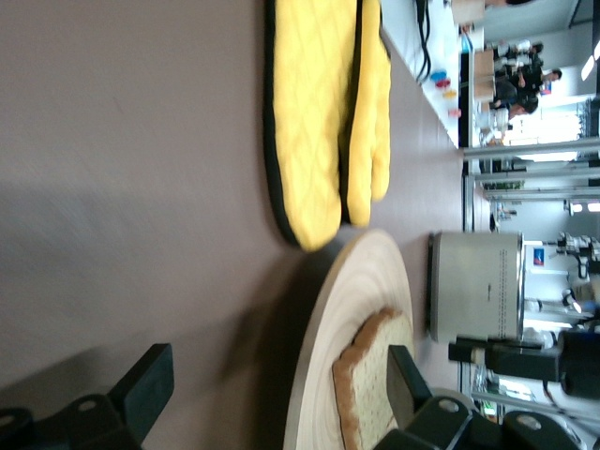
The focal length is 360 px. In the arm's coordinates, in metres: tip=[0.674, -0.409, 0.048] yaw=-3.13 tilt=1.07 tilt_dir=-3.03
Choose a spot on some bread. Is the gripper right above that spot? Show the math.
Bread: at (361, 367)
Going straight down, the gripper lands at: (192, 349)
Gap right in the image ≈ 0.161 m
Gap up in the image ≈ -0.059 m
Image right, in the arm's axes = (cos(yaw), sin(yaw)) = (cos(-3.13), sin(-3.13)) = (-1.000, -0.012)
Image up, in the arm's axes = (-sin(yaw), cos(yaw)) = (0.012, -1.000)
Move = gap right × image right + gap up × image up = 0.161 × (-1.000, -0.012) + (-0.059) × (0.012, -1.000) = (-0.162, 0.057) m
Target = tip + move = (0.674, -0.409) + (-0.162, 0.057) = (0.512, -0.352) m
Length of the move = √((-0.162)² + 0.057²) = 0.172 m
Lined up (within 0.02 m)? 0.172 ≥ 0.02, so no
